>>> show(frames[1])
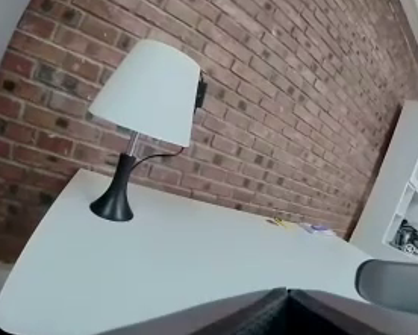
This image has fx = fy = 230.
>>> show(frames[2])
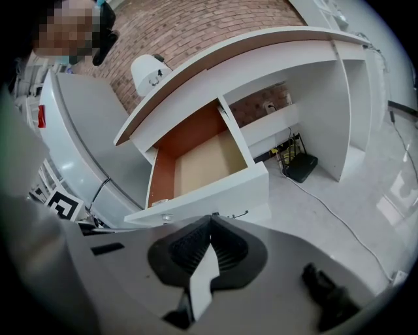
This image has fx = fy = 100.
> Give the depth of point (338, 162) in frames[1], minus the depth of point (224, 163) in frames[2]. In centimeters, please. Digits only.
97.9
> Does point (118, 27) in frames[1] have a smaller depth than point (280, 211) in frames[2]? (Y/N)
N
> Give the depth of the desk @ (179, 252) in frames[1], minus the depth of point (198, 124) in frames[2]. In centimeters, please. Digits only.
13.3
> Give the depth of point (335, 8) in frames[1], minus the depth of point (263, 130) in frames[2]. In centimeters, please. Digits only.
30.9
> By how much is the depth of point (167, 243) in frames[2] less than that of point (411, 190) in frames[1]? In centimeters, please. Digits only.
125.6
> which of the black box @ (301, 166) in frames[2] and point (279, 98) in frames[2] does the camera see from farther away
point (279, 98) in frames[2]
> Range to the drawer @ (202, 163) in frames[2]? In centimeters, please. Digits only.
34.3
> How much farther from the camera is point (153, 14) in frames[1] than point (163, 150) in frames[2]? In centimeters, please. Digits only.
30.0
